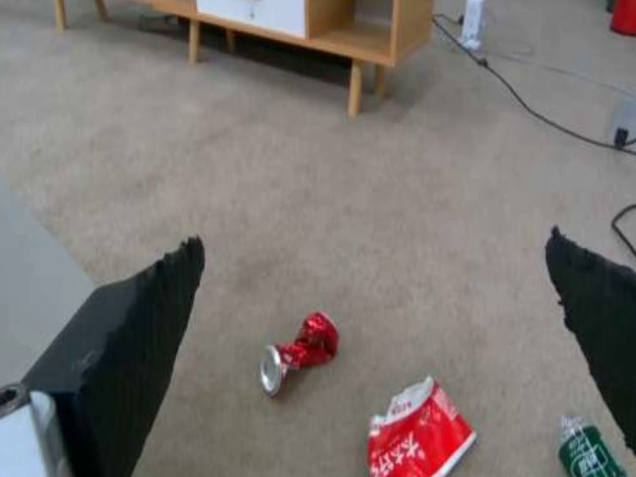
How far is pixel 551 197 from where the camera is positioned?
1018mm

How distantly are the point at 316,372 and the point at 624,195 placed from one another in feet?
2.926

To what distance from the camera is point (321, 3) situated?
1.347m

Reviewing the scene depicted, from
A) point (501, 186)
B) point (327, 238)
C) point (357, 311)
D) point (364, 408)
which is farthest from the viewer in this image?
point (501, 186)

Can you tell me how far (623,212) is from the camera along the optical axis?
0.973m

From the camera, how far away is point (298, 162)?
1138 mm

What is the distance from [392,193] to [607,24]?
2065mm

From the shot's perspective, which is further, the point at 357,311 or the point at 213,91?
the point at 213,91

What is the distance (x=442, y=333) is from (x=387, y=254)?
0.640ft

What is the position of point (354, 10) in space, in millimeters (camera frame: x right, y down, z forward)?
(132, -607, 1516)

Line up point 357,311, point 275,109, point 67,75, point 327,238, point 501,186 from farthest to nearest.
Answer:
1. point 67,75
2. point 275,109
3. point 501,186
4. point 327,238
5. point 357,311

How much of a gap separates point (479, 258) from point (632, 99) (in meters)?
0.966

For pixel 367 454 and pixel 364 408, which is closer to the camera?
pixel 367 454

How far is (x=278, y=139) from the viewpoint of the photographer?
1.236 metres

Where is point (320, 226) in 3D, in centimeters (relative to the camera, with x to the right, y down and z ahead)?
(0.8, -1.8, 93.2)

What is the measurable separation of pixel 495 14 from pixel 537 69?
809 mm

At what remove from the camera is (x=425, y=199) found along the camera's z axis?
1.012 meters

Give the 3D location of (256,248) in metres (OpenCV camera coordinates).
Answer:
(-0.125, 0.016, 0.883)

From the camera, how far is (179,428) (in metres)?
0.598

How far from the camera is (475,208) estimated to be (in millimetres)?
988

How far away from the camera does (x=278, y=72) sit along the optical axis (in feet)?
5.313

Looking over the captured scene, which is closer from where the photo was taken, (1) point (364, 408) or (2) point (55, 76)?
(1) point (364, 408)

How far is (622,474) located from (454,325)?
0.300 m
